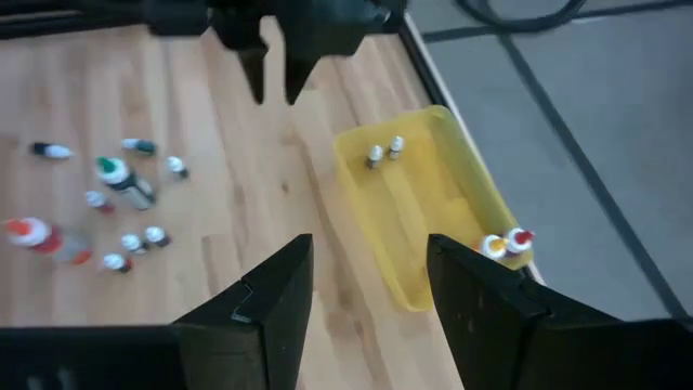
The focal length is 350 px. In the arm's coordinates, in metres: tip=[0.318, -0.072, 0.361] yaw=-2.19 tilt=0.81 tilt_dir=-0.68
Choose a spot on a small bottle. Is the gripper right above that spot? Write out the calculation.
Small bottle: pixel (39, 236)
Where the gripper would land: (334, 334)
Gap right in the picture ≈ -0.317 m
Gap up in the picture ≈ 0.086 m
Picture right, in the arm's axes = (cos(yaw), sin(yaw)) = (cos(-2.19), sin(-2.19)) = (-0.580, -0.814)
Picture up, in the arm's axes = (-sin(yaw), cos(yaw)) = (0.814, -0.580)
Move = gap right × picture right + gap up × picture up = -0.317 × (-0.580, -0.814) + 0.086 × (0.814, -0.580) = (0.254, 0.208) m
Target = tip + move = (0.318, -0.072) + (0.254, 0.208) = (0.572, 0.136) m
Distance to move = √(0.254² + 0.208²) = 0.328 m
Lined up (within 0.02 m)? 0.328 ≥ 0.02, so no
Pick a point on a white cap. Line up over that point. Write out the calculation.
White cap: pixel (376, 151)
Where the gripper would land: (334, 334)
Gap right in the picture ≈ 0.056 m
Gap up in the picture ≈ 0.245 m
Picture right, in the arm's axes = (cos(yaw), sin(yaw)) = (cos(-2.19), sin(-2.19)) = (-0.580, -0.814)
Picture up, in the arm's axes = (-sin(yaw), cos(yaw)) = (0.814, -0.580)
Move = gap right × picture right + gap up × picture up = 0.056 × (-0.580, -0.814) + 0.245 × (0.814, -0.580) = (0.167, -0.188) m
Target = tip + move = (0.318, -0.072) + (0.167, -0.188) = (0.485, -0.260) m
Distance to move = √(0.167² + (-0.188)²) = 0.251 m
Lined up before the move (within 0.02 m)? 0.251 ≥ 0.02, so no
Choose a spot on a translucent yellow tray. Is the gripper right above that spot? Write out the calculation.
Translucent yellow tray: pixel (427, 194)
Where the gripper would land: (334, 334)
Gap right in the picture ≈ 0.140 m
Gap up in the picture ≈ 0.200 m
Picture right, in the arm's axes = (cos(yaw), sin(yaw)) = (cos(-2.19), sin(-2.19)) = (-0.580, -0.814)
Picture up, in the arm's axes = (-sin(yaw), cos(yaw)) = (0.814, -0.580)
Move = gap right × picture right + gap up × picture up = 0.140 × (-0.580, -0.814) + 0.200 × (0.814, -0.580) = (0.082, -0.230) m
Target = tip + move = (0.318, -0.072) + (0.082, -0.230) = (0.400, -0.302) m
Distance to move = √(0.082² + (-0.230)²) = 0.244 m
Lined up (within 0.02 m)? 0.244 ≥ 0.02, so no
